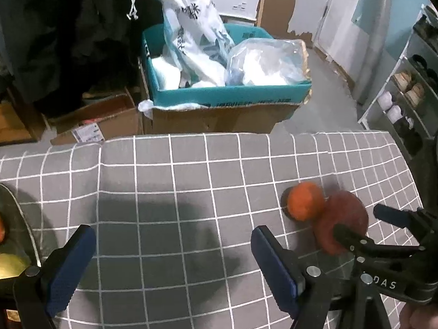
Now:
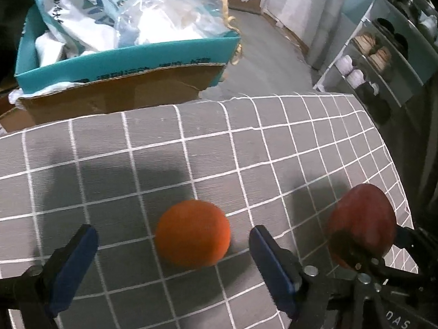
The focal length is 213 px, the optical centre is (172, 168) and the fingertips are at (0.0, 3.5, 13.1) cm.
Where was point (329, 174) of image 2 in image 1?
[369, 186]
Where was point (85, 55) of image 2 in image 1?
[210, 86]
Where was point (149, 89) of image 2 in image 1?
[247, 117]
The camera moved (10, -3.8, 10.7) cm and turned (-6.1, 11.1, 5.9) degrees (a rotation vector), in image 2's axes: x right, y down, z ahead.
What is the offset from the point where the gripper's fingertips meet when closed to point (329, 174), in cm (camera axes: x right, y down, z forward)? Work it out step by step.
Same point in image 1: (369, 186)
Lens distortion: too large to triangulate
Depth ≈ 19.5 cm
Right of the camera ≈ 18.1 cm
Down from the camera ≈ 0.7 cm
From the fingertips = (right, down, depth) - fingertips = (18.1, 0.7, 19.5) - (0.0, 3.5, 13.1) = (18.1, -2.8, 6.4) cm
Between the fingers? no
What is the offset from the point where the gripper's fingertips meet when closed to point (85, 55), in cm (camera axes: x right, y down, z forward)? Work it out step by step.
Same point in image 1: (210, 86)
Lens distortion: too large to triangulate
Depth ≈ 22.3 cm
Right of the camera ≈ -10.9 cm
Down from the camera ≈ -14.1 cm
From the fingertips = (right, down, depth) - fingertips = (-10.9, -14.1, 22.3) - (0.0, 3.5, 13.1) = (-10.9, -17.6, 9.2) cm
Between the fingers? no
